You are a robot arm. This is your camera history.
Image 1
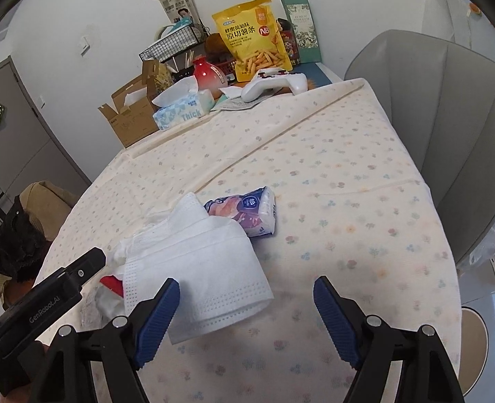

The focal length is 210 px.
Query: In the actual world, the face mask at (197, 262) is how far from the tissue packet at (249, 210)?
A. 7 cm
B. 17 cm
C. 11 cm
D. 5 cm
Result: A
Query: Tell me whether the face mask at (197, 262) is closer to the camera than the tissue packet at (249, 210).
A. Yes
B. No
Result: A
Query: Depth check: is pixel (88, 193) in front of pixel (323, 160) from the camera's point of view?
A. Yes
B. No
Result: B
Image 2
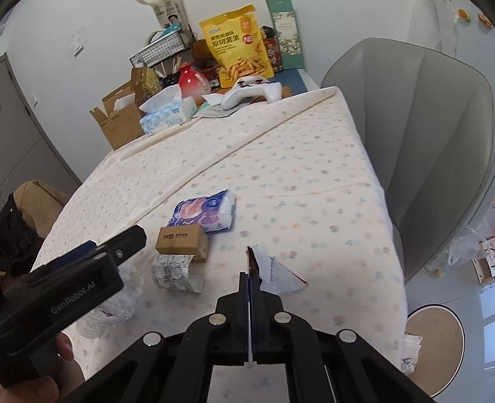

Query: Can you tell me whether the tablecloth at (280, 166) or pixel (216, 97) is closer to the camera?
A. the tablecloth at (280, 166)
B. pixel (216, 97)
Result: A
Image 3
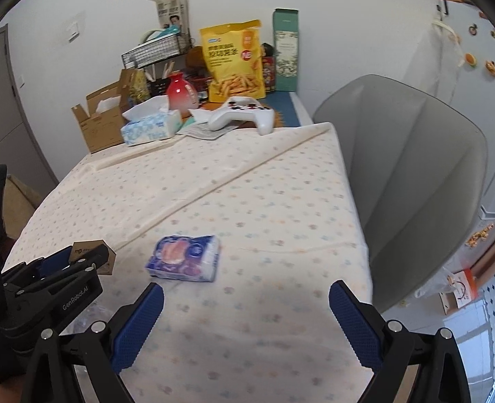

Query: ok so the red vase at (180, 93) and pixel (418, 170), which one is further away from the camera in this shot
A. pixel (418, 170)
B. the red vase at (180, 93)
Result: B
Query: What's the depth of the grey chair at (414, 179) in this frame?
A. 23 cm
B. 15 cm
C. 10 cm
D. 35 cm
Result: D
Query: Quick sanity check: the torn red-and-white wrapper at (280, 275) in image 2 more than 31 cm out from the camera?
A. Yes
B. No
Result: B
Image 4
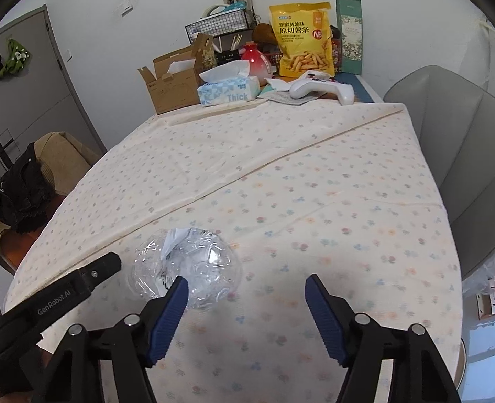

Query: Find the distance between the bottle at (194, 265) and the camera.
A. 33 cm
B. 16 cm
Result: B
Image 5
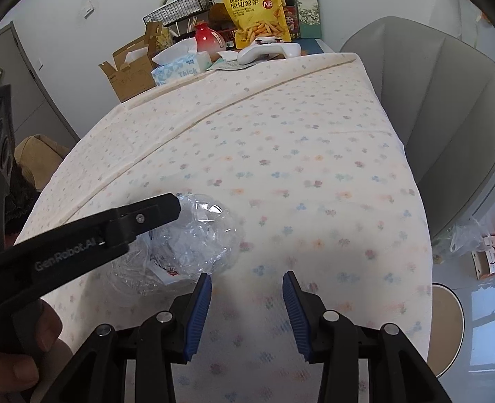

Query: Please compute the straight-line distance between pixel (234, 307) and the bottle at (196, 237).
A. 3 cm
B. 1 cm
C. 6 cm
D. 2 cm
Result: C
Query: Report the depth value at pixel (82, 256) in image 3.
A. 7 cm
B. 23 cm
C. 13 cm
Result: C
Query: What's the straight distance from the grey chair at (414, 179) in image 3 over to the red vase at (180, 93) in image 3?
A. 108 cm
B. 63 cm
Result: B
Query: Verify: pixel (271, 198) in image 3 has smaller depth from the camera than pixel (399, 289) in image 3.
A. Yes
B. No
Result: A
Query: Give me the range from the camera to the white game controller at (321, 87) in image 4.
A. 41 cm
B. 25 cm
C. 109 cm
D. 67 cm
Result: A
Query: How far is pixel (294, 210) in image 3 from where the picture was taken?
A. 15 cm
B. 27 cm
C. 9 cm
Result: B
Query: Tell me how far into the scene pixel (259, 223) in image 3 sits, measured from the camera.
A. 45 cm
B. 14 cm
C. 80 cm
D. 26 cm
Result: D
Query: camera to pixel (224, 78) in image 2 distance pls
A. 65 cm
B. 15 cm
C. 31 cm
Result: A
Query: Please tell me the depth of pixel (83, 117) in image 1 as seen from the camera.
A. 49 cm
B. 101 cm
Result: B
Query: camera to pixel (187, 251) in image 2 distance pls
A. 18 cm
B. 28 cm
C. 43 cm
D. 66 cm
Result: A
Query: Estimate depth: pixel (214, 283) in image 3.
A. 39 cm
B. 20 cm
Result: B
